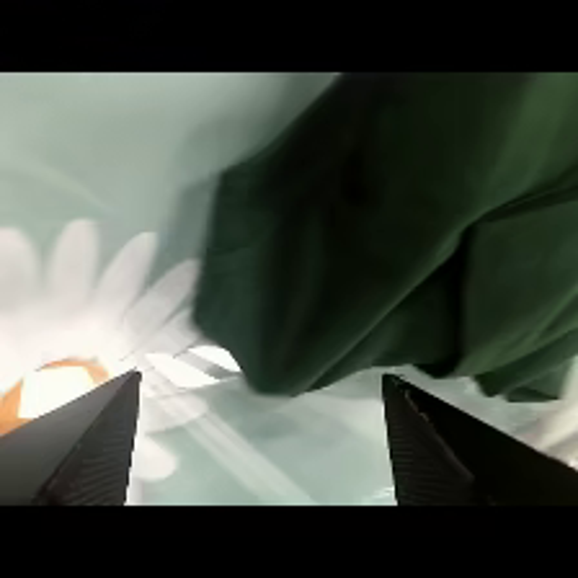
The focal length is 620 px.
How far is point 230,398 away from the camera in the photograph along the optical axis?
0.770ft

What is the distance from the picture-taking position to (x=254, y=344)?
22.4cm

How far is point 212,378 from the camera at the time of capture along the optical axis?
0.223 metres

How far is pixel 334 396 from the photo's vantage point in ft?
0.937

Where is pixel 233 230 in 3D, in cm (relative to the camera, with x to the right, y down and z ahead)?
(-1.2, -2.2, 20.2)

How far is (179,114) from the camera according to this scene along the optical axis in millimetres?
174

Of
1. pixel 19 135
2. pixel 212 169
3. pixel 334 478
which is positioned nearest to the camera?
pixel 19 135

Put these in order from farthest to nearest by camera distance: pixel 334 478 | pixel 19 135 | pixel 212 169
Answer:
pixel 334 478 > pixel 212 169 > pixel 19 135

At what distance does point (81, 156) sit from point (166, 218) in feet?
0.108

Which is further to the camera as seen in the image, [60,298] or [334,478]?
[334,478]

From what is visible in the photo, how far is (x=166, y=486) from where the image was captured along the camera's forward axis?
22.9 cm

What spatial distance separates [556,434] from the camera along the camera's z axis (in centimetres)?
60.1

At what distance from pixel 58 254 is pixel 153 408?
6.8cm

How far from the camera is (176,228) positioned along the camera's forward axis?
188 millimetres

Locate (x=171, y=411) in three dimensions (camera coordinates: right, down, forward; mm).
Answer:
(-34, 39, 215)

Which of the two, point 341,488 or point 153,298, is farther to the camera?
point 341,488

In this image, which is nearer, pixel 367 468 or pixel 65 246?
pixel 65 246

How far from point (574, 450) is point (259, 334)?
1.924 feet

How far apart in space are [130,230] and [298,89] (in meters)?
0.072

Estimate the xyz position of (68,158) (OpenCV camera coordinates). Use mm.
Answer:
(-51, -36, 157)

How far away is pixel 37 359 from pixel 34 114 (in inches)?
2.60

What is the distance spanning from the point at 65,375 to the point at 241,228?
0.235ft

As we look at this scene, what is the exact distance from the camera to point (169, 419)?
21.6 cm
